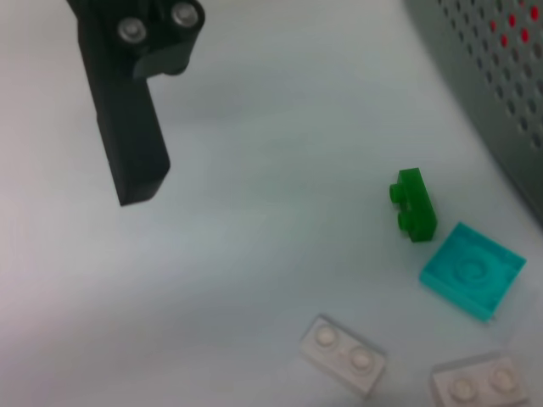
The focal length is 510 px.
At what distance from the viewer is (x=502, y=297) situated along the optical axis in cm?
21.2

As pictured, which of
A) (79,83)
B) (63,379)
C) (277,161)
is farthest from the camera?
(79,83)

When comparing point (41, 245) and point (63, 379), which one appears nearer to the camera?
point (63, 379)

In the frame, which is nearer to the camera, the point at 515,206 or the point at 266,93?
the point at 515,206

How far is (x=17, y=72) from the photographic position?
318 millimetres

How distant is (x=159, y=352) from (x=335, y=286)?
0.263 feet

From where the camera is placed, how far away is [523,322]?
8.47 inches

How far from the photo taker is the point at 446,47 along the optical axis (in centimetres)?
27.4

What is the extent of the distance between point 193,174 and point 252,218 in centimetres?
4.2

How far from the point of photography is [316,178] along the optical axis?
0.261 metres

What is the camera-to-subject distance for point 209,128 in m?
0.284

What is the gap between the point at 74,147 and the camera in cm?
28.1

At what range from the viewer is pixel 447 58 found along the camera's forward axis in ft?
0.904

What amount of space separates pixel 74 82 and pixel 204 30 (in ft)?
0.283

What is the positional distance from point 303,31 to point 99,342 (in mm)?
218

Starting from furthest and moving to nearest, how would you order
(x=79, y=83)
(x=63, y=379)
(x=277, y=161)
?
(x=79, y=83)
(x=277, y=161)
(x=63, y=379)

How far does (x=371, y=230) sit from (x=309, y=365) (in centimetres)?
7.1

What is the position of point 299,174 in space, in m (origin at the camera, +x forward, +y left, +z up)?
(0.263, -0.011, 0.016)

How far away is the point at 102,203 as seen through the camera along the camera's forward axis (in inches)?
10.22

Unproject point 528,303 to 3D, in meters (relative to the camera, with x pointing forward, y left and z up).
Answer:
(0.219, -0.106, -0.041)

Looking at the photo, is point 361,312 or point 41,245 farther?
point 41,245

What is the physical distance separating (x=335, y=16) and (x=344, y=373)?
0.745 feet

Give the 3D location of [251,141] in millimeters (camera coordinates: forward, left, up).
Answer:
(277, 14, 35)
